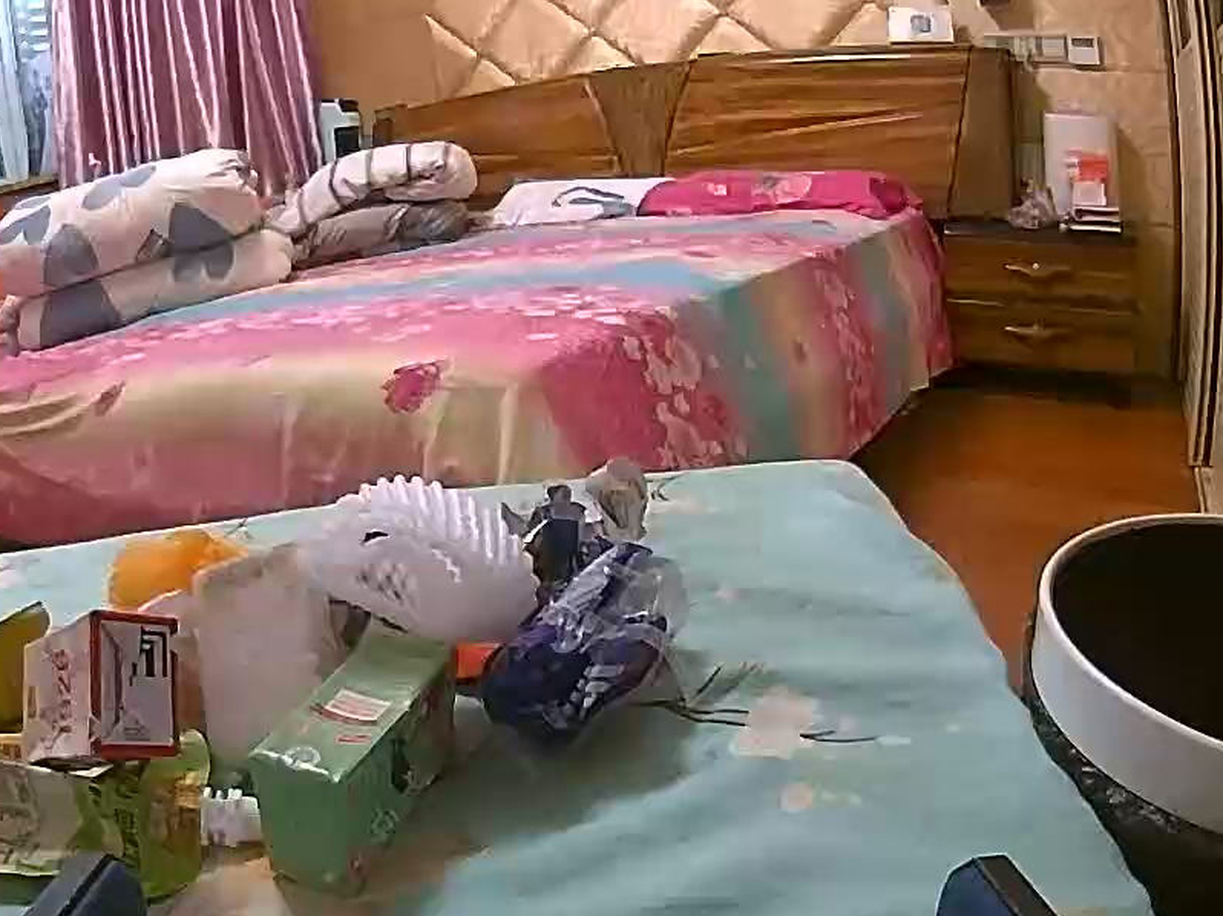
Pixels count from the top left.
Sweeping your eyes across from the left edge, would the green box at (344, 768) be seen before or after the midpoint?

before

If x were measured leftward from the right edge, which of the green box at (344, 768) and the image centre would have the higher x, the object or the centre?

the object

